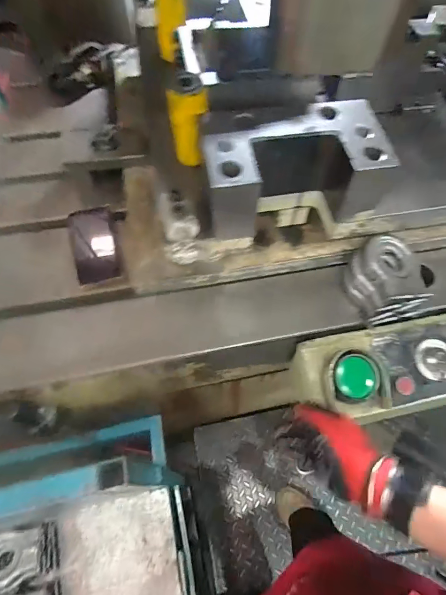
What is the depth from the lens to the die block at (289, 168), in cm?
50.4
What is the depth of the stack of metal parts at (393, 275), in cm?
61.9
